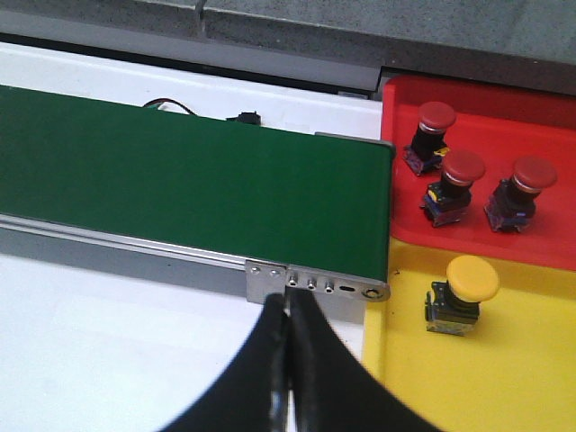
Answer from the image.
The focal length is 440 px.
Shifting the gripper to the camera's left: is that moving closer to the red button at (436, 114)? Answer in JSON. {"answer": "no"}
Sorting by position in the frame with the highest in the image listed first, which of the red button at (436, 114) or the yellow button at (472, 279) comes first? Answer in JSON. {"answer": "the red button"}
Would a person facing the camera need to reach to their left to get the red button at (436, 114)? Answer in JSON. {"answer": "yes"}
